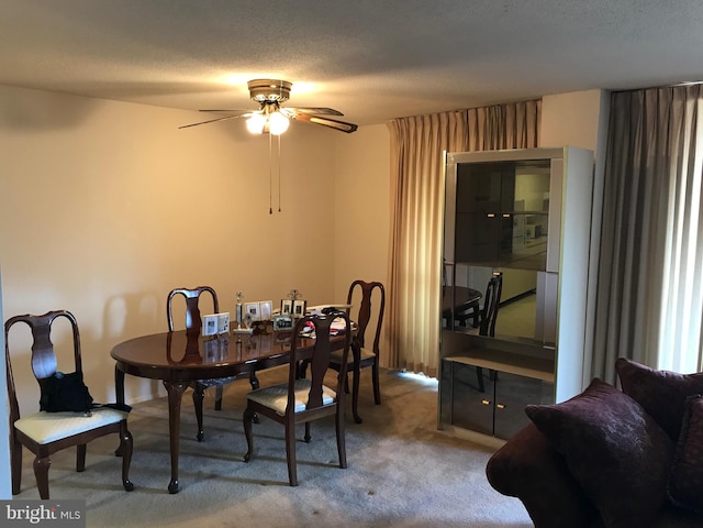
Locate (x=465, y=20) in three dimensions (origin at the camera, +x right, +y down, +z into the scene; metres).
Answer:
(0.47, -1.00, 2.29)

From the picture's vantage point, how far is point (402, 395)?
468 cm

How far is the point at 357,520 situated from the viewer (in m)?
2.81

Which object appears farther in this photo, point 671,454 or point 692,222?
point 692,222

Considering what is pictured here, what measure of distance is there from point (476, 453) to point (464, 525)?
85cm

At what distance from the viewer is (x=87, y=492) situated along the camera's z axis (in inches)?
120

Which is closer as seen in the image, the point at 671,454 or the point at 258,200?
the point at 671,454

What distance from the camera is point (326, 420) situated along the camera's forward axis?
4.16 m

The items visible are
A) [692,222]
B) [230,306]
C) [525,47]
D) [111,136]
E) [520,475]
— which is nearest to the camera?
[520,475]

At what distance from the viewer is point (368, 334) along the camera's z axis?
18.6 feet

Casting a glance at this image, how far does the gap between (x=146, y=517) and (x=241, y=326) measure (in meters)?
1.37

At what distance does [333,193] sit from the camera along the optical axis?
581cm

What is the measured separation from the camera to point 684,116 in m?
3.46

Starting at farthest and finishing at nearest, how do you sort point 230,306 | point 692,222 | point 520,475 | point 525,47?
point 230,306
point 692,222
point 525,47
point 520,475

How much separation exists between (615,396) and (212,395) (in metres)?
3.32

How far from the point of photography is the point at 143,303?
4430mm

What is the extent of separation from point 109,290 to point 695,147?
4153 mm

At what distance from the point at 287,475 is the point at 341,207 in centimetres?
311

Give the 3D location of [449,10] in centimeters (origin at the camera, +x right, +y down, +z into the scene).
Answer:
(38, -99, 217)

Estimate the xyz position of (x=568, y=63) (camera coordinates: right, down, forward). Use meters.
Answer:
(1.17, -1.08, 2.99)

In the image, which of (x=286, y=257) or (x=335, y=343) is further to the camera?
(x=286, y=257)

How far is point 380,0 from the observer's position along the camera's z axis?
2.08 m

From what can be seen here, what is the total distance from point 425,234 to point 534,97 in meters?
1.51
